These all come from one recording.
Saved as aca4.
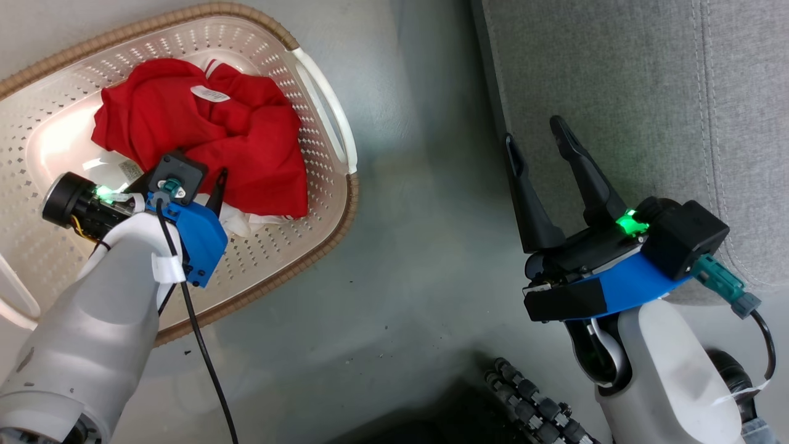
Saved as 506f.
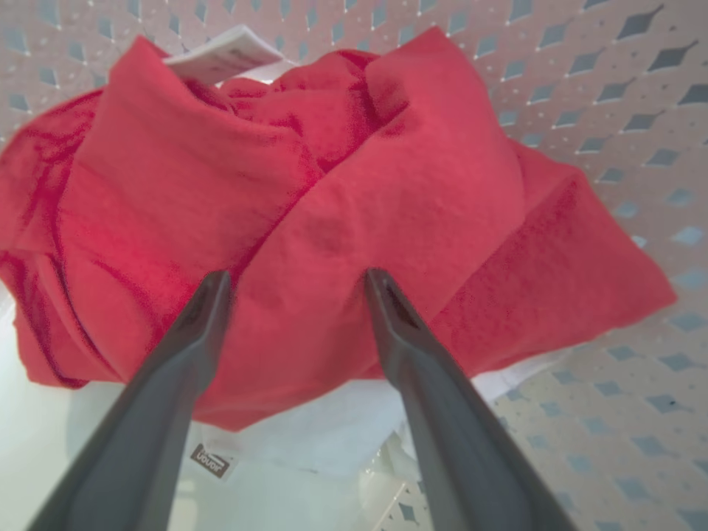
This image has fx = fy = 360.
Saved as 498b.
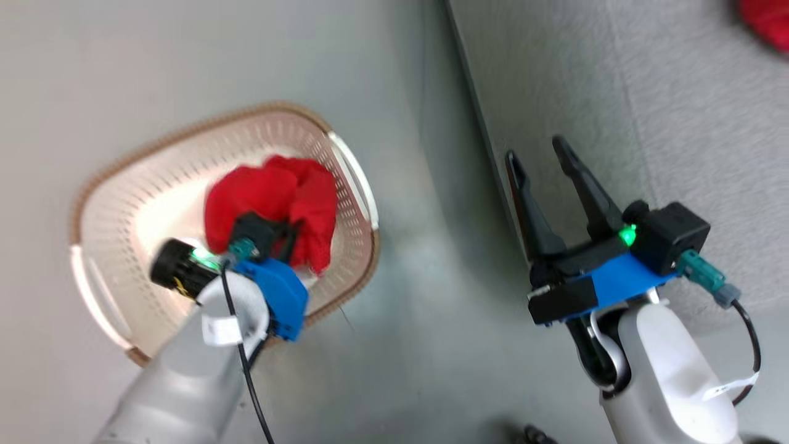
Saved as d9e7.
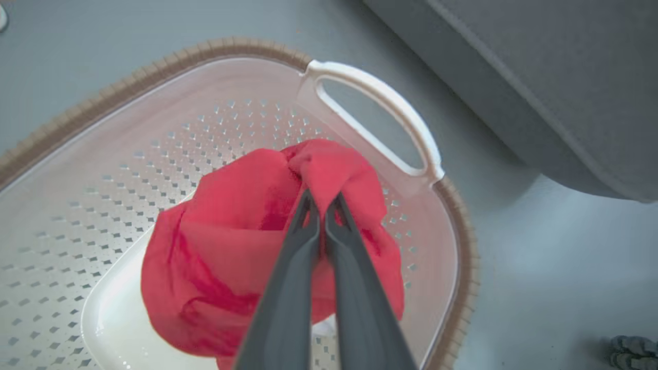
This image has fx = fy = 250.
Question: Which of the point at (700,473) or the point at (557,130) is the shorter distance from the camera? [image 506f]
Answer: the point at (700,473)

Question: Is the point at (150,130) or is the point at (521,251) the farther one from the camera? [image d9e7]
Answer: the point at (521,251)

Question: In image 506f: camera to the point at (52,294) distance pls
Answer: 10.6 cm

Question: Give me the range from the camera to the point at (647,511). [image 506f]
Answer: 9.2 cm

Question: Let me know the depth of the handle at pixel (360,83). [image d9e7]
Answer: 14.9 cm

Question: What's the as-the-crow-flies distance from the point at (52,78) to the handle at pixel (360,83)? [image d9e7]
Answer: 37.1 cm

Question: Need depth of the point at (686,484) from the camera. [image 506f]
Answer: 8.8 cm

